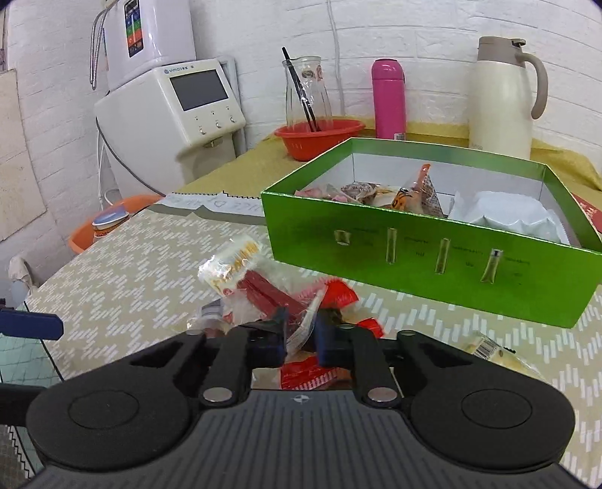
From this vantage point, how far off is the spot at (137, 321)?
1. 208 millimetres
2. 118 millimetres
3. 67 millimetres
1
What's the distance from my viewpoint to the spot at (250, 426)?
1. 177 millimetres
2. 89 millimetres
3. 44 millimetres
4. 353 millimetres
3
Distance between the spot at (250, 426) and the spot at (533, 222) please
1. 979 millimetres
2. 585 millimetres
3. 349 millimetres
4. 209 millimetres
4
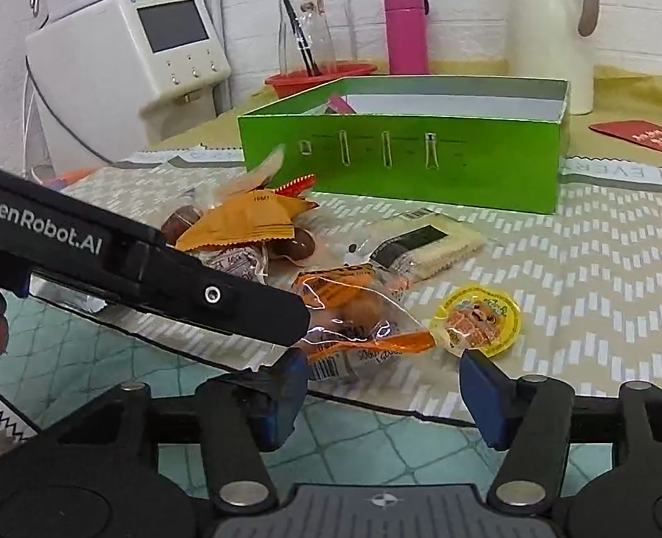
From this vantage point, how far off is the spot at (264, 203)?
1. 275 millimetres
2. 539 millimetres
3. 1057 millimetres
1
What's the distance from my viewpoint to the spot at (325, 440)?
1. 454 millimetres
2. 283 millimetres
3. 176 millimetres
3
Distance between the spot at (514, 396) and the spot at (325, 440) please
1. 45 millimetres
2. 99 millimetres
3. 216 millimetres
2
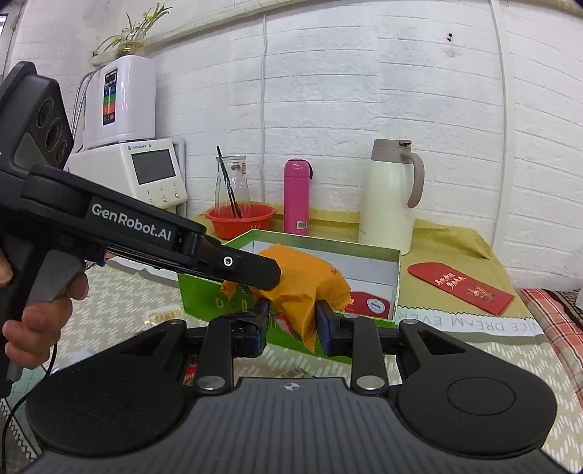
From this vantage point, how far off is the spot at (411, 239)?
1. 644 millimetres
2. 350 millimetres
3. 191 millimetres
1
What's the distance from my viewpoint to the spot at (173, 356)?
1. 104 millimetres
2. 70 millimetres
2
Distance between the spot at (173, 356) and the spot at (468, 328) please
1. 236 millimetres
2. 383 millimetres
2
